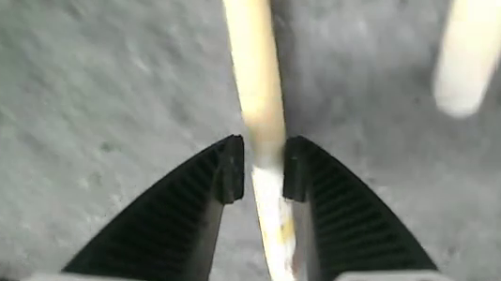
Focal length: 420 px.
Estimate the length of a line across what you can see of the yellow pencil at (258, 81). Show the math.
Actual size ~ 1.2 cm
Edges: (236, 84), (279, 79)
Size in pixels = sqrt((279 - 236)**2 + (84 - 79)**2) = 43 px
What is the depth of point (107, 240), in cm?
8.5
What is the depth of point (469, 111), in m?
0.116
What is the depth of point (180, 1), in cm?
10.9
